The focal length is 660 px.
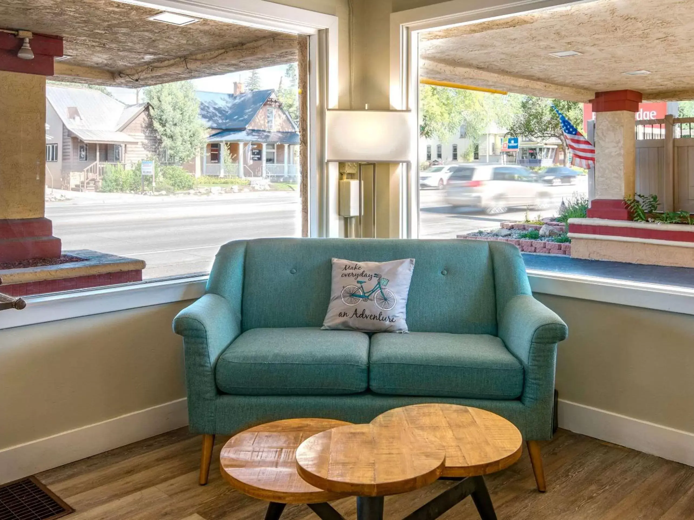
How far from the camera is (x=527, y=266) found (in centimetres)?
350

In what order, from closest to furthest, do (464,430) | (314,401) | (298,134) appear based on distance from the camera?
1. (464,430)
2. (314,401)
3. (298,134)

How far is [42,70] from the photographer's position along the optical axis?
9.32ft

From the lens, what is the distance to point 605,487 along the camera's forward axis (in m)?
2.65

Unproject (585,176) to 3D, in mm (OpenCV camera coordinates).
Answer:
(1133, -398, 3127)

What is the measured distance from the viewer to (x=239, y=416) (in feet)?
8.84

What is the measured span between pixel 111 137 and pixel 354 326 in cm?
144

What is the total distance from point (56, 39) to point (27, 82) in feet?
0.78

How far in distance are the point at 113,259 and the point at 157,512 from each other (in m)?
1.22

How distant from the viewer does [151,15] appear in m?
3.12

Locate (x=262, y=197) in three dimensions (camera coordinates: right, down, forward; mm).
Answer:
(-477, -350, 3710)

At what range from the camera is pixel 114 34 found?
3.07 m

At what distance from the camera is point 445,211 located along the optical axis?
12.6 ft

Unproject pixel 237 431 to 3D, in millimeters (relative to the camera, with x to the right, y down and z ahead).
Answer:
(-451, 706, 2706)

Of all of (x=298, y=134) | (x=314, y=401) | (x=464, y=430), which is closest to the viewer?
(x=464, y=430)

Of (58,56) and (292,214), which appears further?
(292,214)

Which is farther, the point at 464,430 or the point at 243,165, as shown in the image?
the point at 243,165

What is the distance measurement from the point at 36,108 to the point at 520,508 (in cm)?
257

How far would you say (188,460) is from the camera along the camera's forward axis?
294 cm

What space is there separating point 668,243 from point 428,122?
60.9 inches

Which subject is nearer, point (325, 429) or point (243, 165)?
point (325, 429)

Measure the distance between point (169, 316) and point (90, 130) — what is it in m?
0.96

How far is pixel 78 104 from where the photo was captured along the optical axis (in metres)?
2.97
